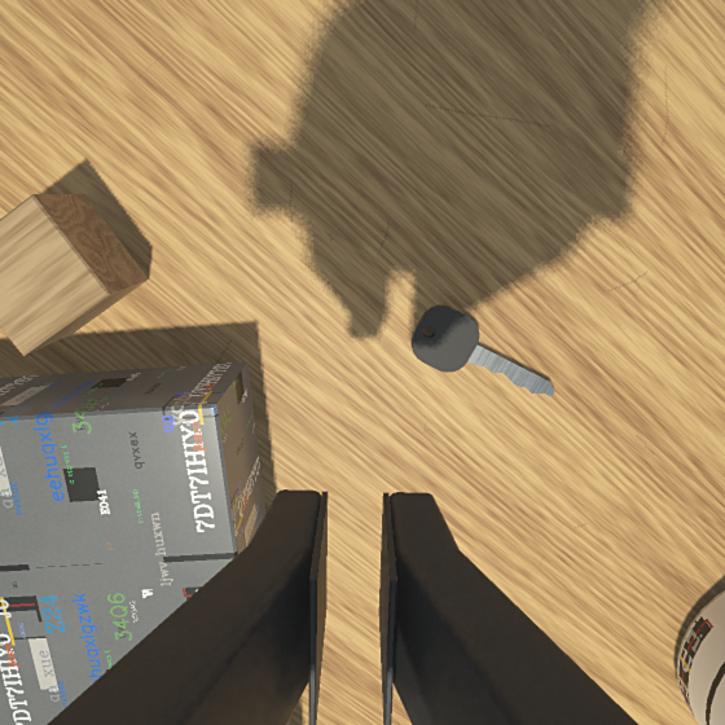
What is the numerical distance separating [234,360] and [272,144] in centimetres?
6.6

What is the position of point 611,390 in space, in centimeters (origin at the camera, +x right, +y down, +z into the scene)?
(7.9, 0.9, 19.6)

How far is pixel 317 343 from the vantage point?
0.632 ft

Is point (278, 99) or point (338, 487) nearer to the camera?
point (278, 99)

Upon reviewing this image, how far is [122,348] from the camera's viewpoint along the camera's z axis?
0.19 meters

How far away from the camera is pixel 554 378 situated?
195 mm

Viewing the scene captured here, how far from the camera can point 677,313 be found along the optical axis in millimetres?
189

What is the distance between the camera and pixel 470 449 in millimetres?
201

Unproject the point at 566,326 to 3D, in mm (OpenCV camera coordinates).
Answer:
(63, -11, 190)

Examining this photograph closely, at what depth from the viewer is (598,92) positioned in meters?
0.17

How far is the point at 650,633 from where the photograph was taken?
21.9 centimetres

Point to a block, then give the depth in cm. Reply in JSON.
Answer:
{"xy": [58, 269], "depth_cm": 15.7}

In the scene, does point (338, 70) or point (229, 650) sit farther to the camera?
point (338, 70)

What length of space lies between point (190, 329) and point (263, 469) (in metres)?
0.05

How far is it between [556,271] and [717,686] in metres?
0.14

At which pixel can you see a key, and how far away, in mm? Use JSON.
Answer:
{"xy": [465, 348], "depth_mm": 189}

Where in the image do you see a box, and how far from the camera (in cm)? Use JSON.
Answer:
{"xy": [113, 515], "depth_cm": 16.2}

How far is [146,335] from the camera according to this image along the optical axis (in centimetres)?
19.3

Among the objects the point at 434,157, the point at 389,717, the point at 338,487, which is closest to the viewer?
the point at 389,717

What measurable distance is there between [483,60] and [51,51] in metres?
0.12
